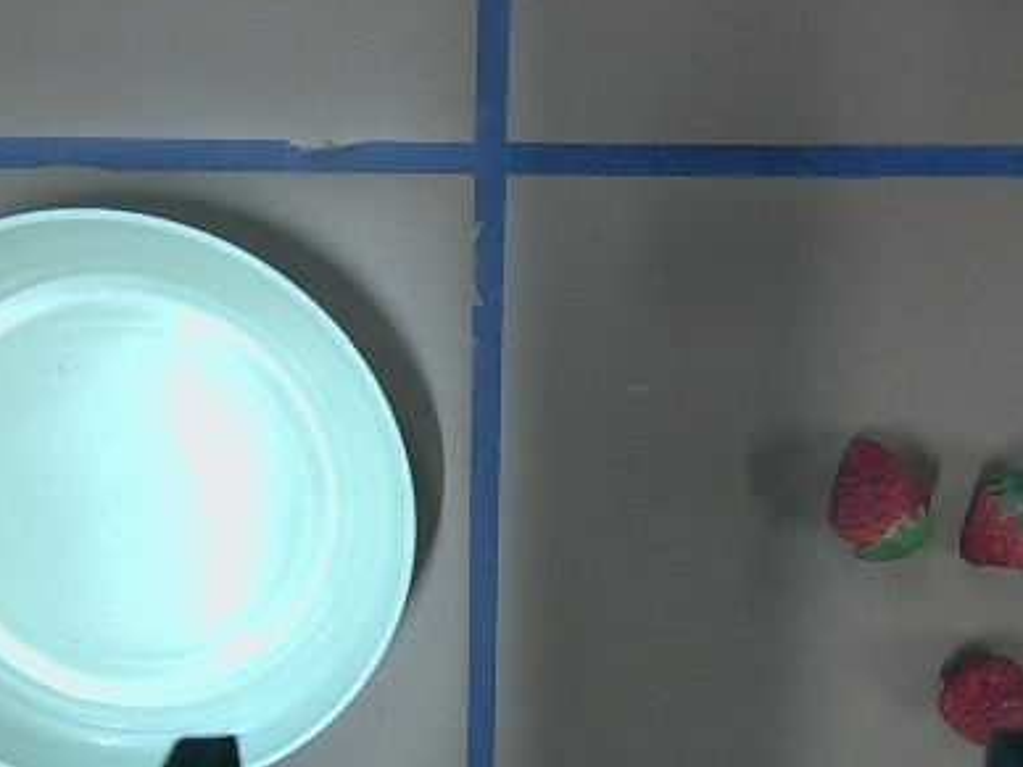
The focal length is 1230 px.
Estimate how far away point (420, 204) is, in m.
0.390
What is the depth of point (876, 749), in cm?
44.3
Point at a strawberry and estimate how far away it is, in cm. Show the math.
Pixel: (879, 502)
Endpoints: (841, 468), (921, 548)
Size in pixels = √((921 − 841)² + (548 − 468)²) = 113 px
True size ≈ 3.6 cm
Depth = focal length × true size / size in pixels = 1230 × 3.6 / 113 = 39.2 cm
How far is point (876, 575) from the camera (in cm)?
42.5
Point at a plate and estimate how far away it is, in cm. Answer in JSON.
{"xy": [106, 486], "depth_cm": 41.2}
